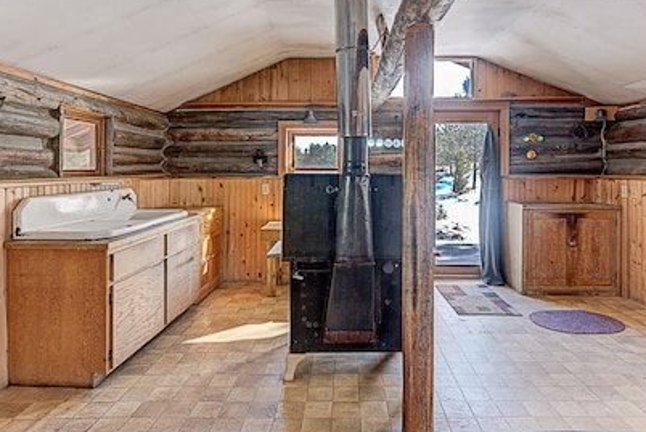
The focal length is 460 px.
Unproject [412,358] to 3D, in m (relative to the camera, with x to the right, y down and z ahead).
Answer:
(0.47, 0.73, 2.46)

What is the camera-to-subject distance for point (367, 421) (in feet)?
9.00

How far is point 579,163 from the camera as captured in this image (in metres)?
5.65

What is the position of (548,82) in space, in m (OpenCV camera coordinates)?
(2.77, -1.65, 5.42)

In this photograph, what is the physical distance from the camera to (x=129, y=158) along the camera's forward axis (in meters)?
4.93

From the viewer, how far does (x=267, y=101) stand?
564 centimetres

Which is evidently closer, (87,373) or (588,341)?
(87,373)

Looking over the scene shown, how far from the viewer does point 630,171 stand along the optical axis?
17.1 ft

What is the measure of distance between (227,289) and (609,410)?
3952 millimetres

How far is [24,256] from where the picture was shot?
10.1 ft

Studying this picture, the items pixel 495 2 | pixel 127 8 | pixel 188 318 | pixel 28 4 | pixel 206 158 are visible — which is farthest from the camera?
pixel 206 158

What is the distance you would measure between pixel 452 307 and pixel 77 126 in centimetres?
411

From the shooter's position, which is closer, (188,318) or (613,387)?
(613,387)

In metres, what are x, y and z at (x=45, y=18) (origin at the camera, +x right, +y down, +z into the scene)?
(-1.63, -1.17, 2.61)

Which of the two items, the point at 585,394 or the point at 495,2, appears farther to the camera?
the point at 495,2

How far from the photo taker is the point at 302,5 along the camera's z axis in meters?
3.75

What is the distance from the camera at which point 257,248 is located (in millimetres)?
5840

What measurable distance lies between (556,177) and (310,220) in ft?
13.2

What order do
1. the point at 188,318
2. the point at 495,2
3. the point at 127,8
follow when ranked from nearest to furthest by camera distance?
the point at 127,8
the point at 495,2
the point at 188,318

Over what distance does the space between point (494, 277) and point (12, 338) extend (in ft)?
16.0

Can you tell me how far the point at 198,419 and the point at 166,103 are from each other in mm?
3776

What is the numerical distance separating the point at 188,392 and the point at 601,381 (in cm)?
275

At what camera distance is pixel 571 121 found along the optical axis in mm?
5575
